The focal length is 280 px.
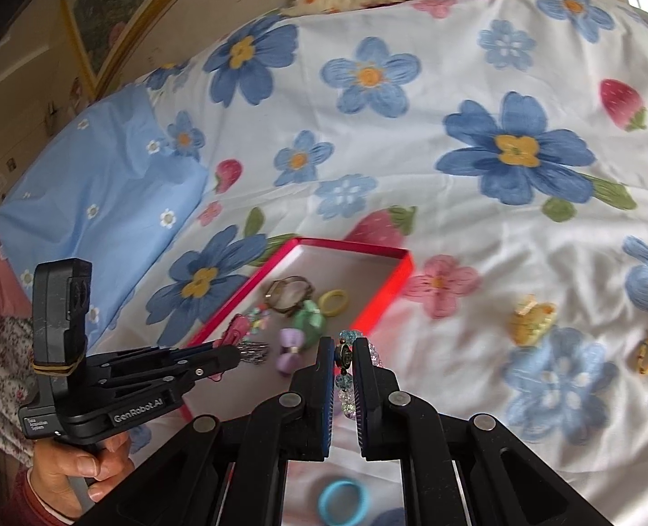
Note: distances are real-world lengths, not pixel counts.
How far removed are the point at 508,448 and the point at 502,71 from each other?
1.821ft

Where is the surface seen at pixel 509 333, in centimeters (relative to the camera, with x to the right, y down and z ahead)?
(16.1, 6.1, 19.9)

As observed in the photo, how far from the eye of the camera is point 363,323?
0.25 metres

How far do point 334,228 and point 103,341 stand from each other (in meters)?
0.58

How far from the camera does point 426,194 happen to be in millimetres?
385

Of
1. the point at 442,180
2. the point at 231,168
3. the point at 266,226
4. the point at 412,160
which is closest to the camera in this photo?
the point at 442,180

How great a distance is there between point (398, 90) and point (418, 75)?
51 millimetres

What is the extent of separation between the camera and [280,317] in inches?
13.65

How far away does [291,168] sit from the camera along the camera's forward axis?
57.7cm

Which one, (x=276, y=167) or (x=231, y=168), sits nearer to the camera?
(x=276, y=167)

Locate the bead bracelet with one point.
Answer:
[348, 383]

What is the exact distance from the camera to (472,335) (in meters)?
0.22

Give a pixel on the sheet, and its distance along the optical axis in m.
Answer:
[471, 75], 0.366 m

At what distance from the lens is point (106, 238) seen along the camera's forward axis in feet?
1.88

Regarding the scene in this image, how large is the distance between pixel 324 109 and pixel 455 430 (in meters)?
0.57

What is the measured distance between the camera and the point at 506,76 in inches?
13.19

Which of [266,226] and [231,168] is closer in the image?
[266,226]

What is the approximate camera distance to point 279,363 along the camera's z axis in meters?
0.26

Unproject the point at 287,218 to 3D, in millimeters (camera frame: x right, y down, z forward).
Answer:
(-68, -83, 514)

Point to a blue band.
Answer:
(343,502)
